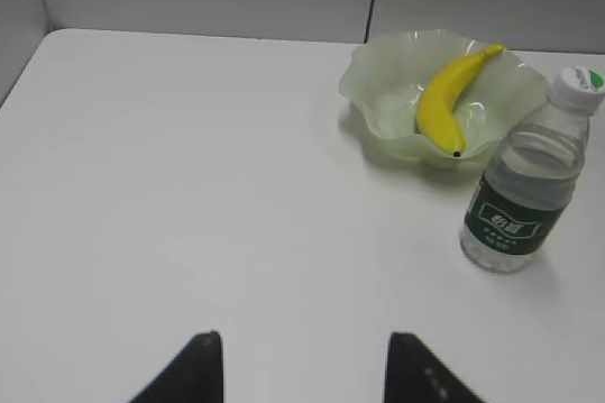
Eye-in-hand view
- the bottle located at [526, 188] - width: 5.8 centimeters
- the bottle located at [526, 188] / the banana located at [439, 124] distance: 14.7 centimeters
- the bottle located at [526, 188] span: 17.0 centimeters
